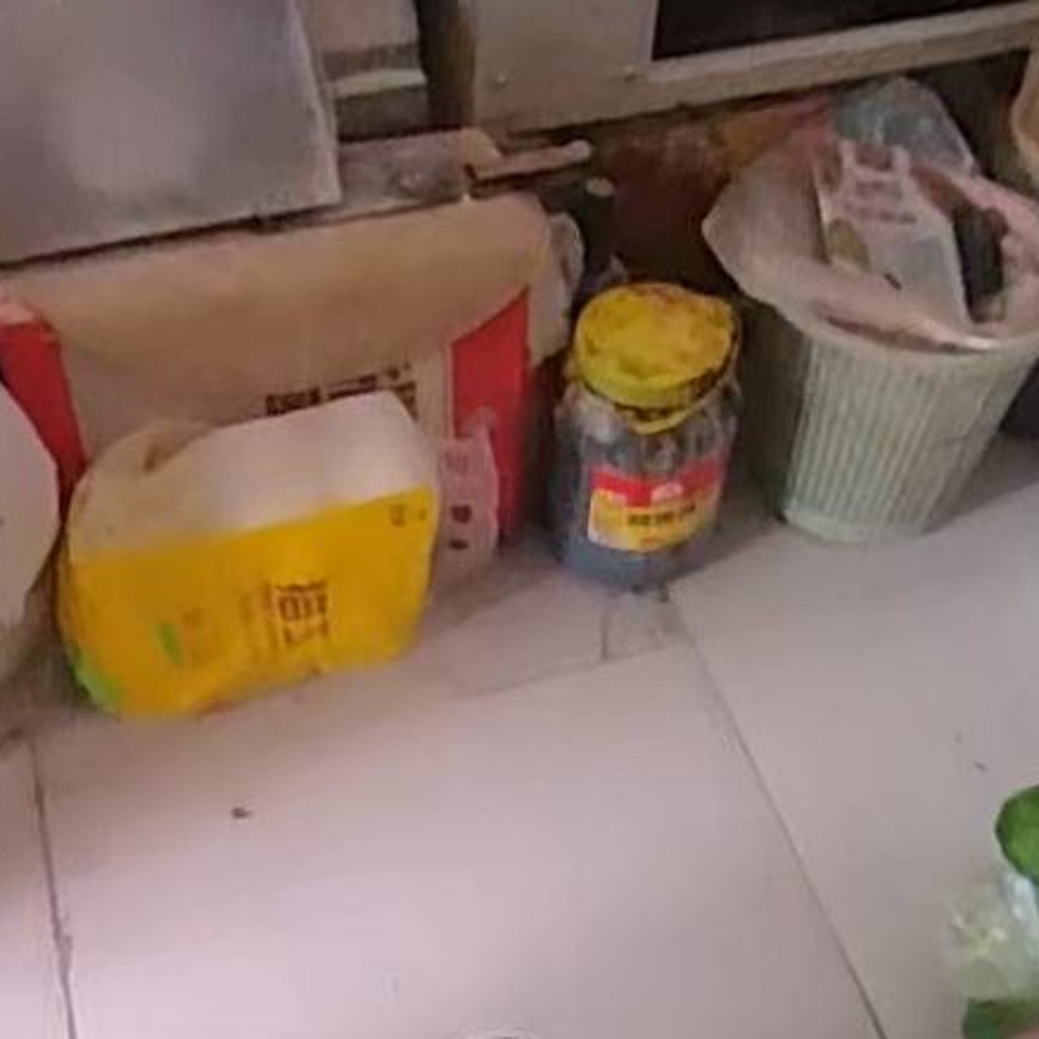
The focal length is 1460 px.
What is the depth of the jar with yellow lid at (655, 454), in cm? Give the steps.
Endpoints: (671, 282), (614, 585)
Real size: about 28.8 cm
Size in the image = sqrt((671 - 614)^2 + (585 - 282)^2) = 308 px
Distance = focal length * real size / size in the image = 1460 * 28.8 / 308 = 136.5 cm
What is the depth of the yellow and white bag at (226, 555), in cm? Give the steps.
Endpoints: (56, 557), (433, 557)
Real size: about 32.9 cm
Size in the image = 433 - 56 = 377 px
Distance = focal length * real size / size in the image = 1460 * 32.9 / 377 = 127.4 cm
